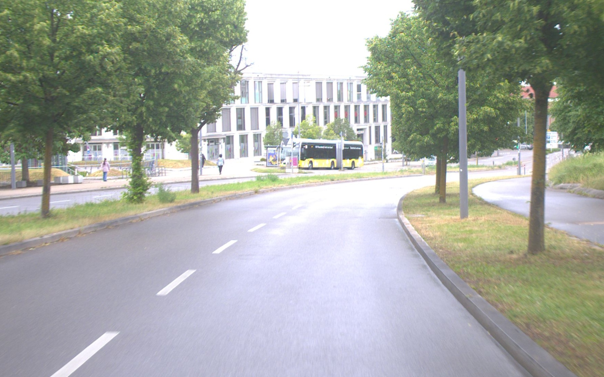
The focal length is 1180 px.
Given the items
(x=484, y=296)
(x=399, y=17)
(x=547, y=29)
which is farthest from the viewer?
(x=399, y=17)

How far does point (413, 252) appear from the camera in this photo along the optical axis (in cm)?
1908

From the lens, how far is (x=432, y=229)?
23.5m

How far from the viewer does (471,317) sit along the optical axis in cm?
1124

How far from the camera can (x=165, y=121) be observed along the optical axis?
35.7m

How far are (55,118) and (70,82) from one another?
1.24 metres

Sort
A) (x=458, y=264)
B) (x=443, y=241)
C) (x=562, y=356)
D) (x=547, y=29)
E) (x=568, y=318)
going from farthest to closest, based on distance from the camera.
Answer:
(x=443, y=241)
(x=458, y=264)
(x=547, y=29)
(x=568, y=318)
(x=562, y=356)

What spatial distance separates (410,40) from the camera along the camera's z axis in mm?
34356

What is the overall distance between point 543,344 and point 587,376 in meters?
1.29

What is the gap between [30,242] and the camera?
1947 centimetres

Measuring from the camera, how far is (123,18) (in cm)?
2447

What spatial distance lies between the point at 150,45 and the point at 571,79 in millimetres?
14223

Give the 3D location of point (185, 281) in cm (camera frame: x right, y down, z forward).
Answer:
(-144, 114, 1466)

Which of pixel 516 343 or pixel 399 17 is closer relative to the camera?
pixel 516 343

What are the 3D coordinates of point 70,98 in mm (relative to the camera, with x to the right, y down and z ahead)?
(-4971, -1916, 25431)

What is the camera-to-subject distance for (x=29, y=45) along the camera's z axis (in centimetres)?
2376

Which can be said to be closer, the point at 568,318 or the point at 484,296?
the point at 568,318

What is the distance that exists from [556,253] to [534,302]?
432 cm

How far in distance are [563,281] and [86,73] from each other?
16738 mm

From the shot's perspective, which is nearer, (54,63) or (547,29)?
(547,29)

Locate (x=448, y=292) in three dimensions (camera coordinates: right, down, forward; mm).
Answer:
(1671, 1180, 13531)

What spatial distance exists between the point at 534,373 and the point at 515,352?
946 millimetres

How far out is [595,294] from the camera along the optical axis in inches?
474
